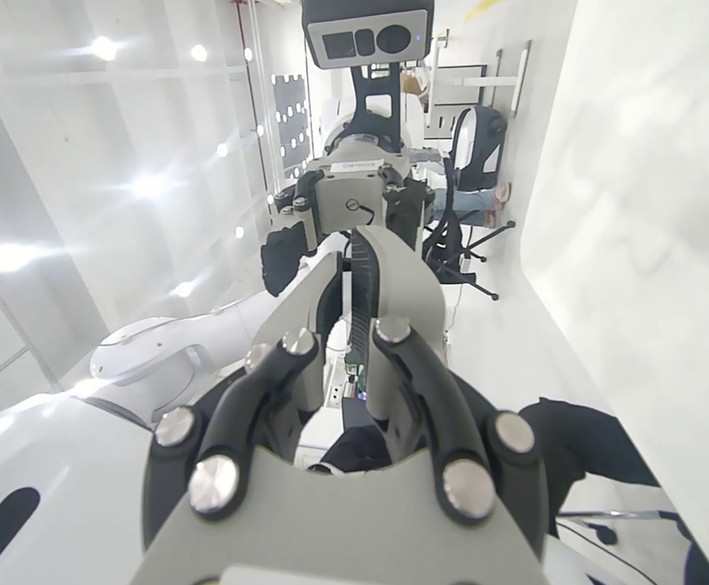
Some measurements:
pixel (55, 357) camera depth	4.10 meters
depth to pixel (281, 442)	0.08 meters
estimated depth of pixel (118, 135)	3.94 meters
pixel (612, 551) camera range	1.29 meters
